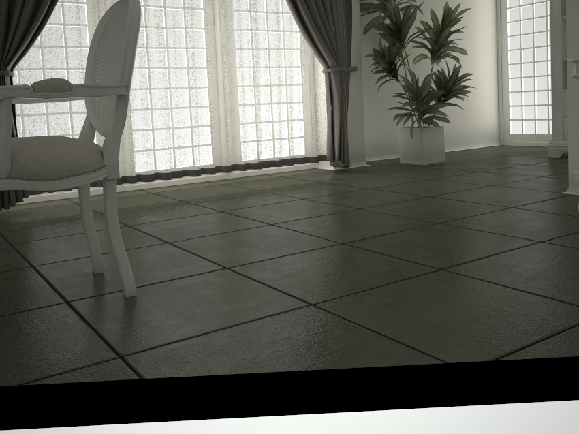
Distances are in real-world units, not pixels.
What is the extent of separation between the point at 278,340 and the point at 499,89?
6546 mm

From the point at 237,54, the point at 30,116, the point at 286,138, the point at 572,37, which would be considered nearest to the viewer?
the point at 572,37

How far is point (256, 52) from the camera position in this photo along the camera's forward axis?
5004mm

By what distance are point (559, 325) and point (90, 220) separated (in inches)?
66.7

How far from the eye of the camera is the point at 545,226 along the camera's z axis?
2.87 meters

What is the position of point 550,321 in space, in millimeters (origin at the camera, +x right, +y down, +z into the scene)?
(721, 288, 1705)

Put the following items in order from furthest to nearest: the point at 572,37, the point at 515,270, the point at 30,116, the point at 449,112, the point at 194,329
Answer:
the point at 449,112, the point at 30,116, the point at 572,37, the point at 515,270, the point at 194,329

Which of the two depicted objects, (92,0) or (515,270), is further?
(92,0)

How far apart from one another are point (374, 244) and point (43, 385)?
4.83ft

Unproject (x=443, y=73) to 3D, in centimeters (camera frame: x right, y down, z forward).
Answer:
(149, -138, 572)

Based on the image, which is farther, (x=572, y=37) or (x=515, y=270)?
(x=572, y=37)

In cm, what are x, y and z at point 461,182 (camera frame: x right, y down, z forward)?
(127, -25, 443)

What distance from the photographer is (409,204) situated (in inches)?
143

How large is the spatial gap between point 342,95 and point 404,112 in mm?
1526

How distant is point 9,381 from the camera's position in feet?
4.96

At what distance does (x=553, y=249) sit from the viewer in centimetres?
246

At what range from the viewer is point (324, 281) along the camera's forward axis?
2.18m

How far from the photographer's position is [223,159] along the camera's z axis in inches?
197

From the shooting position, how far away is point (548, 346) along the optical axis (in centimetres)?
155

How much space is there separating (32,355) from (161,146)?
10.4 ft

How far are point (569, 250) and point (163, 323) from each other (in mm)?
1617

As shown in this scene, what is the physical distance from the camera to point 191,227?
3292 mm

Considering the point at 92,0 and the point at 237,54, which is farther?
the point at 237,54
